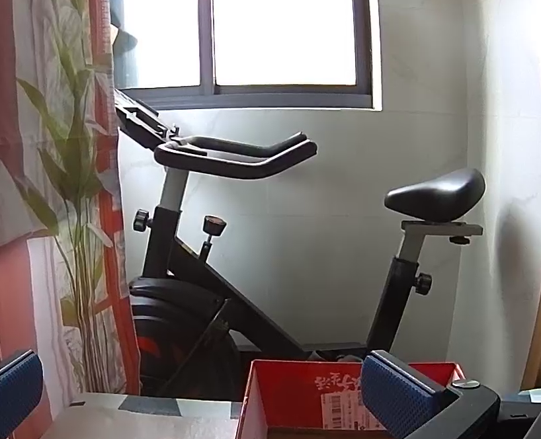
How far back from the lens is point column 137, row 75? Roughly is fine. 155 centimeters
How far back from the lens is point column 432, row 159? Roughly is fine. 139 centimeters
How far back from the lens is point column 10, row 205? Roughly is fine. 59 centimeters
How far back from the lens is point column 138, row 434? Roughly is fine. 70 centimeters
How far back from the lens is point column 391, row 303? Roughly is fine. 118 centimeters
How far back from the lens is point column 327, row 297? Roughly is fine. 148 centimeters
